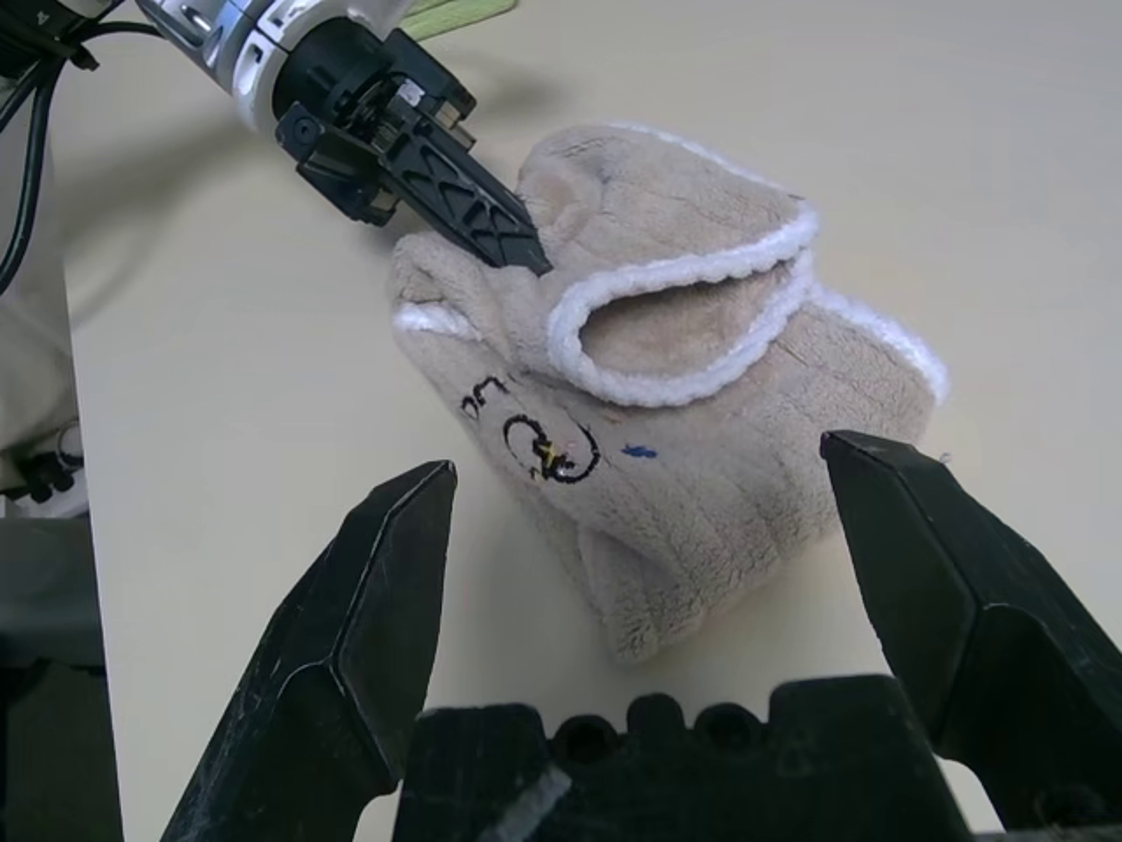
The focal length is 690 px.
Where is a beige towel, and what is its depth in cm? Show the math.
Position in the image: (653, 386)
Endpoints: (500, 469), (811, 253)
Apparent size = √((811 - 500)² + (469 - 253)²) = 379 px
Real size ≈ 12.1 cm
Depth = focal length × real size / apparent size = 690 × 12.1 / 379 = 22.0 cm
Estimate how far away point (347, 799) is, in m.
0.080
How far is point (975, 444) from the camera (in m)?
0.216
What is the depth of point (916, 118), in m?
0.327
